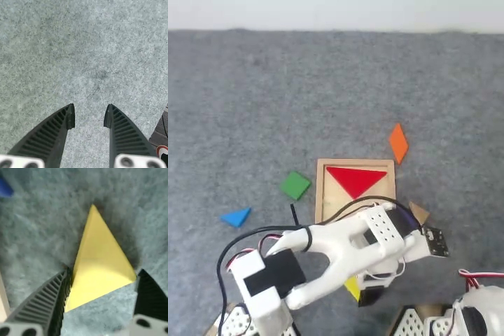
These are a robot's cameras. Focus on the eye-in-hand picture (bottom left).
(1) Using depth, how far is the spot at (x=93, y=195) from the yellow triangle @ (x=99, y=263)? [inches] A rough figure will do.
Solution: 2 inches
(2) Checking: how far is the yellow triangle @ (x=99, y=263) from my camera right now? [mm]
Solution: 109 millimeters
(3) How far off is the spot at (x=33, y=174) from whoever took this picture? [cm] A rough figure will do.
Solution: 8 centimeters
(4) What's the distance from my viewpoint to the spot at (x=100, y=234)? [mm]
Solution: 96 millimeters
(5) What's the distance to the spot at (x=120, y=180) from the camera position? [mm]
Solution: 82 millimeters
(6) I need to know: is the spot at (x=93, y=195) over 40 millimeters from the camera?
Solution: yes
